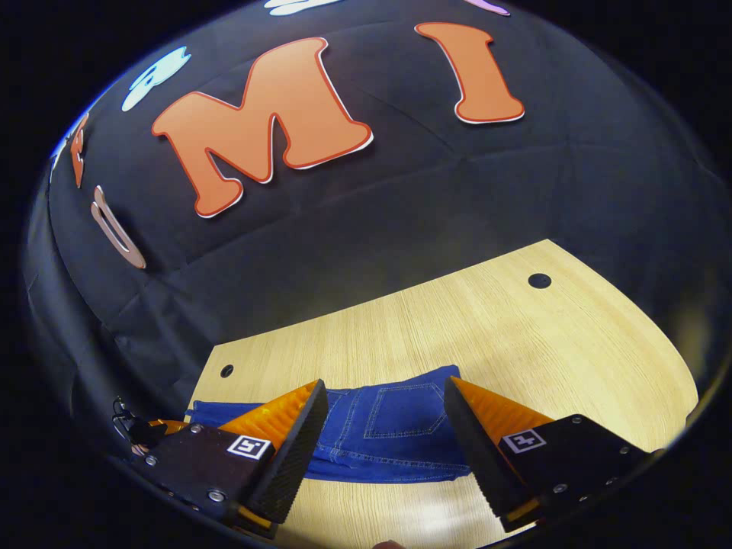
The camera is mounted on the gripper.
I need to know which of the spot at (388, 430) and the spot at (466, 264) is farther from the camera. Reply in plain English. Of the spot at (388, 430) and the spot at (466, 264), the camera is farther from the spot at (466, 264).
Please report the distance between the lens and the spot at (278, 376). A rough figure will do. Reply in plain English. Seen from the camera, the spot at (278, 376) lies at a depth of 461 mm.
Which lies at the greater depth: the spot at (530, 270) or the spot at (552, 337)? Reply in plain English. Between the spot at (552, 337) and the spot at (530, 270), the one that lies farther from the camera is the spot at (530, 270).
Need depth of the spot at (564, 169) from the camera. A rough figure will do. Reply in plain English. By my estimate, the spot at (564, 169) is 359 mm from the camera.
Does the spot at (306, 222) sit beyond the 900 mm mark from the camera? no
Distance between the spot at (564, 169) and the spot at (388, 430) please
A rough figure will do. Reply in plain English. The straight-line distance between the spot at (564, 169) and the spot at (388, 430) is 660 mm.
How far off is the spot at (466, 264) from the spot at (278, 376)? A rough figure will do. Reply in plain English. The distance of the spot at (278, 376) from the spot at (466, 264) is about 507 mm.
